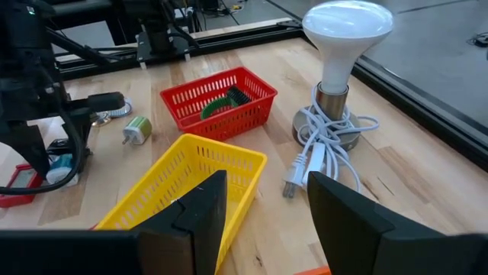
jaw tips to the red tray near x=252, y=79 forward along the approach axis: 0.330 m.
